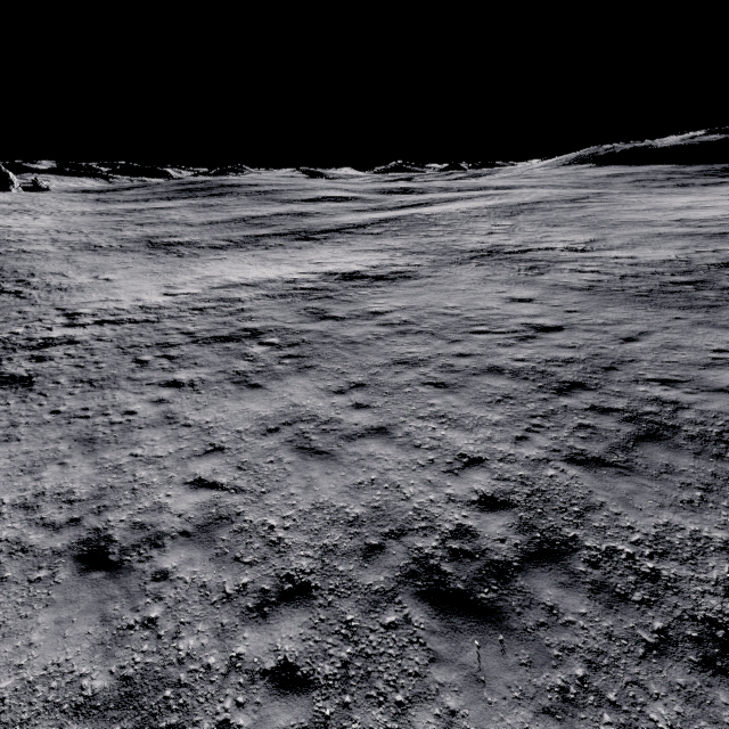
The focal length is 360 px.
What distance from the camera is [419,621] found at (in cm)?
509

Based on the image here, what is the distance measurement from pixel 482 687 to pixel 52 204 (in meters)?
97.0

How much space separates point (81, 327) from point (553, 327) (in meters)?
20.1

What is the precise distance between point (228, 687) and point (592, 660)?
4.59 meters

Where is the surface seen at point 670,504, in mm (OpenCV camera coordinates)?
(5326, 2430, 6348)

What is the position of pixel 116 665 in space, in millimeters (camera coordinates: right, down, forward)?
(-3303, 4017, 4859)

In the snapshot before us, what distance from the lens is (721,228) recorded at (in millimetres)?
22156

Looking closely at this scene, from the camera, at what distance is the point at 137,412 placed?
10156 millimetres

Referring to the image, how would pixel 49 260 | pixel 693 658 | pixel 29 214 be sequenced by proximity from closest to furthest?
1. pixel 693 658
2. pixel 49 260
3. pixel 29 214

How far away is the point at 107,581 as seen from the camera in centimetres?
588

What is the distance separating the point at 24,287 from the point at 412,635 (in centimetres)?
3059

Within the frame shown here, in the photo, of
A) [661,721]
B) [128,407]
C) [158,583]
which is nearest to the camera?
[661,721]

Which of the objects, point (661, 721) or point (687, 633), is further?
point (687, 633)

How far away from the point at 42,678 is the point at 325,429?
5813 millimetres

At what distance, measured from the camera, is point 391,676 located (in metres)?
4.60

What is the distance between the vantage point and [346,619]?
5.18 m

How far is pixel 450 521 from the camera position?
639 centimetres

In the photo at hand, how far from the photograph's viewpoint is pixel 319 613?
527 cm

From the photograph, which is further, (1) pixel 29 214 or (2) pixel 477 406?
(1) pixel 29 214

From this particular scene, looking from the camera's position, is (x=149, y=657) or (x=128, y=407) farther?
(x=128, y=407)

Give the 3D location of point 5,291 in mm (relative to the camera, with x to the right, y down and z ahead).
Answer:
(-22677, -4636, 23000)

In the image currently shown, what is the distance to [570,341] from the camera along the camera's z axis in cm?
1169

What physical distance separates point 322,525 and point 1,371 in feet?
47.2
